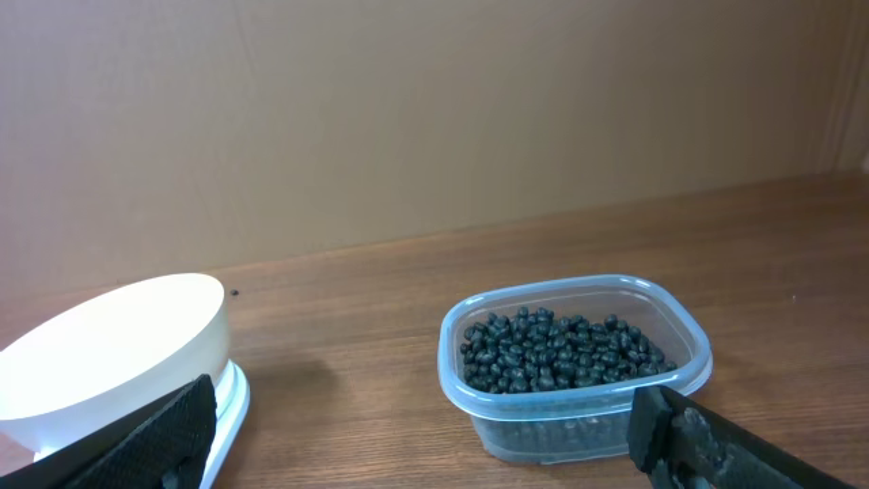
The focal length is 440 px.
Question: Where's the white bowl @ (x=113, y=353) relative to the claw, left or right? Tell me briefly.
Answer: Looks like left.

